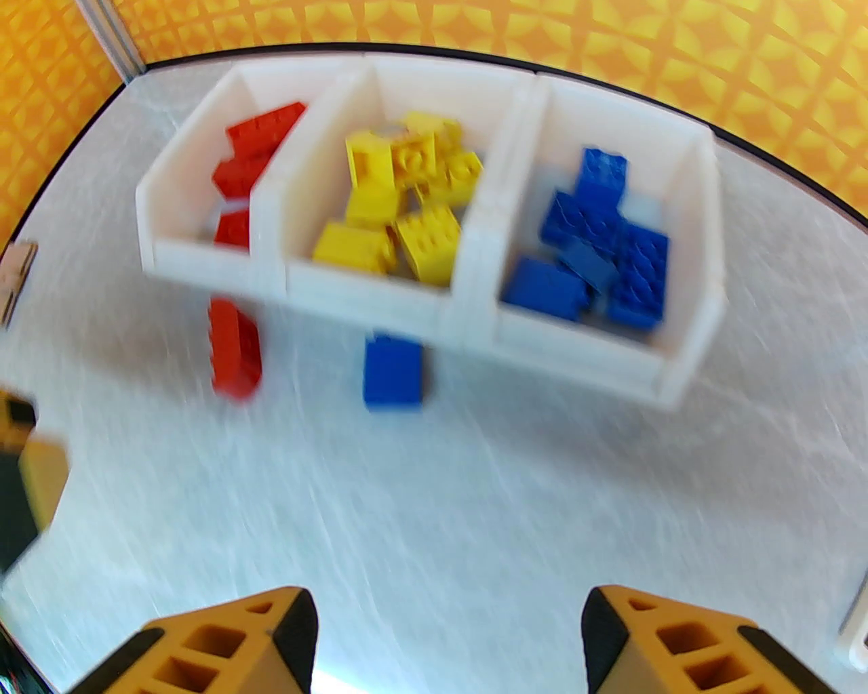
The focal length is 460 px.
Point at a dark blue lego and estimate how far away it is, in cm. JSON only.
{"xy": [393, 360], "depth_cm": 25.3}
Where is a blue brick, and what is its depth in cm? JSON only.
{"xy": [637, 299], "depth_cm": 24.2}
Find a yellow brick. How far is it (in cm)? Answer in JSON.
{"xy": [348, 247], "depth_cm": 25.5}
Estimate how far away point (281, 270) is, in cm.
24.2
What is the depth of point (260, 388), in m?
0.271
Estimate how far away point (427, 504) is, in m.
0.243
